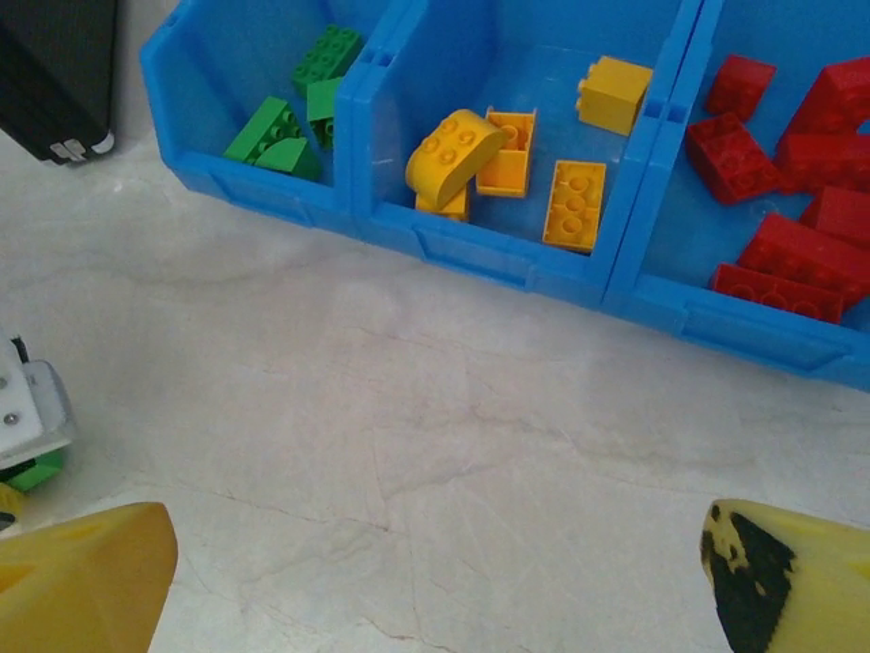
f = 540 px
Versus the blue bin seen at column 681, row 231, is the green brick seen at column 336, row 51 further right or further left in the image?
left
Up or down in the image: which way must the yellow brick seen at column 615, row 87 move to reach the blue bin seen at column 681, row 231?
down
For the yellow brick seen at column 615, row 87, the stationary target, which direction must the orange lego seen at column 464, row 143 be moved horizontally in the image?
right
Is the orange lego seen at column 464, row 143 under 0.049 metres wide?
yes
